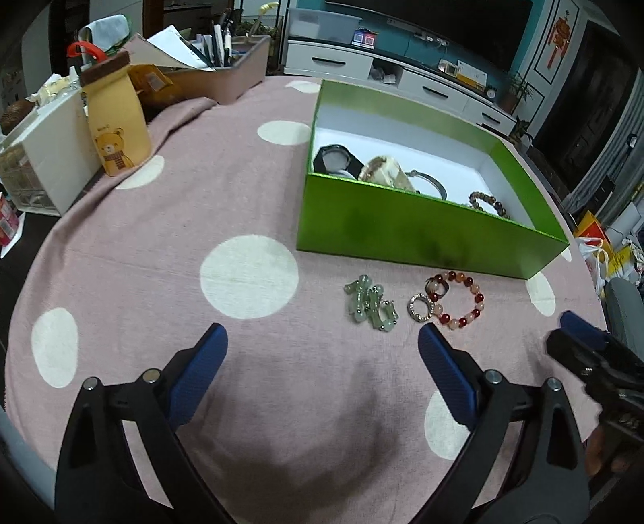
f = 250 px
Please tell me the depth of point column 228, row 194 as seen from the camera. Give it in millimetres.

210 mm.

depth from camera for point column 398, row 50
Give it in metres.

1.415 m.

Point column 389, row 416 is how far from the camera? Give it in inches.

5.1 in.

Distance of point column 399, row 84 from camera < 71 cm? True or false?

False.

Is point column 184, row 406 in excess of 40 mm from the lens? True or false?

True.

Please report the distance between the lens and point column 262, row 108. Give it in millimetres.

320 mm.

